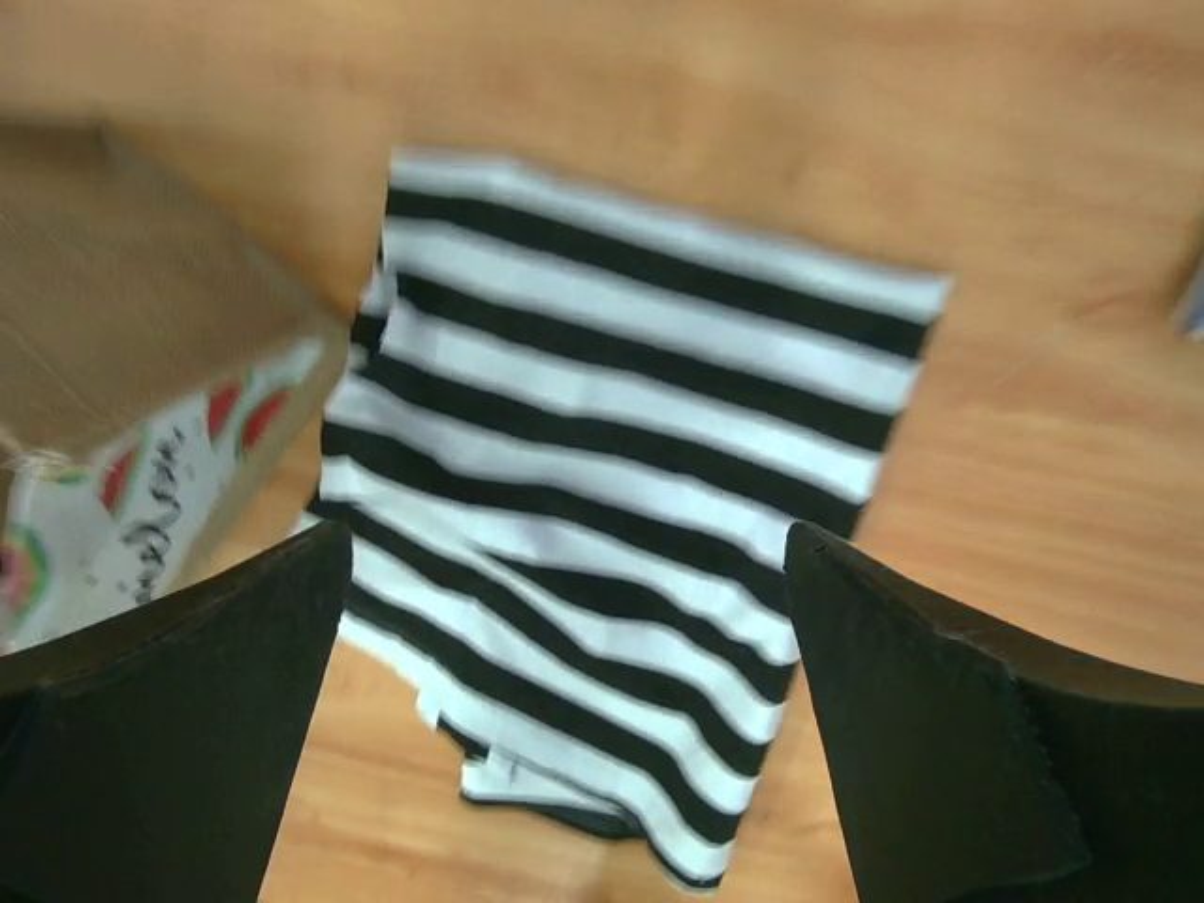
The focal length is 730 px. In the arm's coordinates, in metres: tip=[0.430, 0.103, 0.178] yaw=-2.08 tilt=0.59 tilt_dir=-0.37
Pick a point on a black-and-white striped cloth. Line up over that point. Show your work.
Black-and-white striped cloth: at (599, 394)
Where the gripper would land: (616, 386)
Error right in the picture ≈ -0.007 m
Error up in the picture ≈ -0.003 m
Picture right, in the arm's axes = (cos(yaw), sin(yaw)) = (cos(-2.08), sin(-2.08)) = (-0.487, -0.873)
Picture up, in the arm's axes = (-sin(yaw), cos(yaw)) = (0.873, -0.487)
Move = error right × picture right + error up × picture up = -0.007 × (-0.487, -0.873) + (-0.003) × (0.873, -0.487) = (0.001, 0.008) m
Target = tip + move = (0.430, 0.103) + (0.001, 0.008) = (0.431, 0.111) m
Length of the move = √(0.001² + 0.008²) = 0.008 m
Lined up to begin with (within 0.02 m)? 0.008 < 0.02, so yes
